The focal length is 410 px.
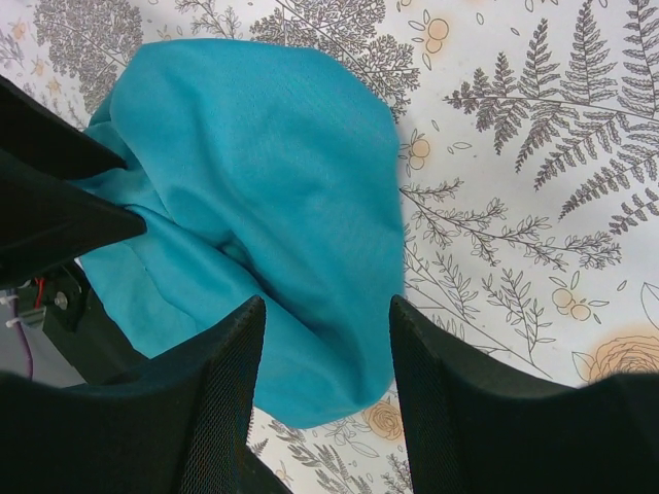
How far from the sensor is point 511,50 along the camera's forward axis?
19.2cm

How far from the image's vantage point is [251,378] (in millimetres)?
123

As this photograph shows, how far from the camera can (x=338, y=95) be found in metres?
0.205

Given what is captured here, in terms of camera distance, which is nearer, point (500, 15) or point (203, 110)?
point (500, 15)

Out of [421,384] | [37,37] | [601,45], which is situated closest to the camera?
[421,384]

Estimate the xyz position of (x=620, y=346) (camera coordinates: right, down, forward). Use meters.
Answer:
(0.139, 0.045, 0.191)

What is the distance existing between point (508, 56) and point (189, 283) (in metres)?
0.207

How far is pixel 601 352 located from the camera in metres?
0.195

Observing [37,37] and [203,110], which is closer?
[203,110]

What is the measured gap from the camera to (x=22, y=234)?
19.7 centimetres

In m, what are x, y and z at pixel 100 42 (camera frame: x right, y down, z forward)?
(-0.192, -0.175, 0.335)

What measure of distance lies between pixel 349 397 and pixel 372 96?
0.558 feet

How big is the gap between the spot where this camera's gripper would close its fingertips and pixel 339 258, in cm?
9.0

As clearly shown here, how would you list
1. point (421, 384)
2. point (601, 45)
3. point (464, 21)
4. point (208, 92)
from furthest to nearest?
point (208, 92), point (464, 21), point (601, 45), point (421, 384)

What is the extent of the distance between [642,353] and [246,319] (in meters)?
0.186

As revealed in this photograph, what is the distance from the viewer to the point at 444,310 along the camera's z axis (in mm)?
230

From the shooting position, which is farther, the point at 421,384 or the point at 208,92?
the point at 208,92

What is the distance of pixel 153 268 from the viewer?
0.805 ft

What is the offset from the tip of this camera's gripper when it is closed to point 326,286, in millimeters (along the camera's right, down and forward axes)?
(0, 2, 94)

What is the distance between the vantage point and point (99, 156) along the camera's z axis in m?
0.261

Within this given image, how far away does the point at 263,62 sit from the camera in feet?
0.688

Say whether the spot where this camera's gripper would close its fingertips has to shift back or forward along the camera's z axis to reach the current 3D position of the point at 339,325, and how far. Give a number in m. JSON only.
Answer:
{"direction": "forward", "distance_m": 0.095}

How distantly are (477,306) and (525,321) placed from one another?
0.025m

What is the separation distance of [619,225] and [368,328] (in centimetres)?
13.6

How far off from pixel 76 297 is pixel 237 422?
390 mm

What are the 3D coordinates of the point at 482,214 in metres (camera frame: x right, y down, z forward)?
(0.080, -0.019, 0.211)

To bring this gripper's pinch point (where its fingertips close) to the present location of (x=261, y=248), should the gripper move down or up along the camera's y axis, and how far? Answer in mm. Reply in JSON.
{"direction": "up", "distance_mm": 21}
